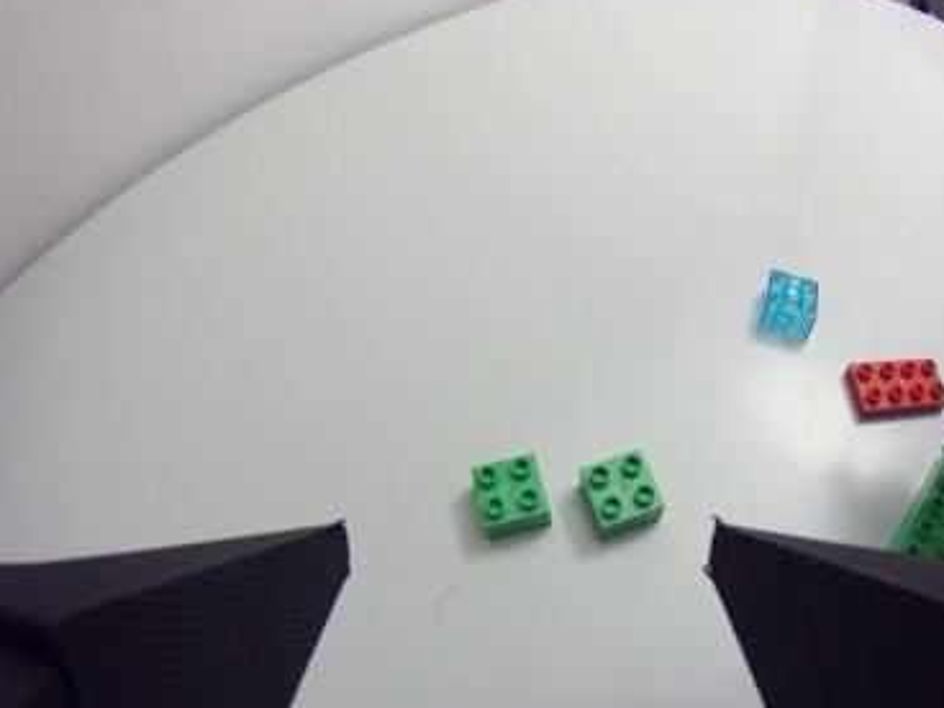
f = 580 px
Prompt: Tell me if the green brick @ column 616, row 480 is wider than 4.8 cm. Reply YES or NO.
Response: NO

